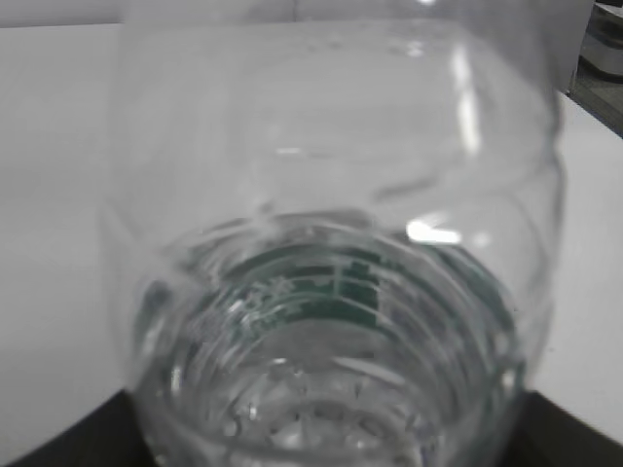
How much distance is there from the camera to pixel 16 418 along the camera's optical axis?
0.522ft

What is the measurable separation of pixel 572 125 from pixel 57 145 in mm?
335

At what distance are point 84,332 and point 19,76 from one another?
0.307 m

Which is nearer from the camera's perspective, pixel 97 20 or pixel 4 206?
pixel 4 206

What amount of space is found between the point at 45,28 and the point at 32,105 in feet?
0.663

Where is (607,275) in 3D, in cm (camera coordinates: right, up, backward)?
(12.8, -2.5, -20.9)

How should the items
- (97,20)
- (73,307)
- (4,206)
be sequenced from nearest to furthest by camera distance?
1. (73,307)
2. (4,206)
3. (97,20)

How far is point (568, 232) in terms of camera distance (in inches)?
9.14

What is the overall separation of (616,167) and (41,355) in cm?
30.4

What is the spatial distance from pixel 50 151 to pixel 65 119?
4.6cm

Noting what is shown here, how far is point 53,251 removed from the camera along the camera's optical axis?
8.90 inches

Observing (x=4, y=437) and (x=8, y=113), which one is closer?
(x=4, y=437)

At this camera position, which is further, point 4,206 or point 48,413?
point 4,206

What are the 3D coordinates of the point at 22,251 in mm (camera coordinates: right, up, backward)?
(-135, -16, -226)

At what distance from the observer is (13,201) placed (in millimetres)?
258

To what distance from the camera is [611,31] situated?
1.524m

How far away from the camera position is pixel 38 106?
1.156 feet

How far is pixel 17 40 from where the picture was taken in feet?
1.547

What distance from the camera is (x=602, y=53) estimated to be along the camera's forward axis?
1534 millimetres

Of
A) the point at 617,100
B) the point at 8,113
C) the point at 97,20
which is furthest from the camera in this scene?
the point at 617,100

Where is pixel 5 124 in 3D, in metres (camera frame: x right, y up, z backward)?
(-0.209, 0.064, -0.331)

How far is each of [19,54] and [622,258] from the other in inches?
19.33

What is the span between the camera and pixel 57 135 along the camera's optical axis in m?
0.317
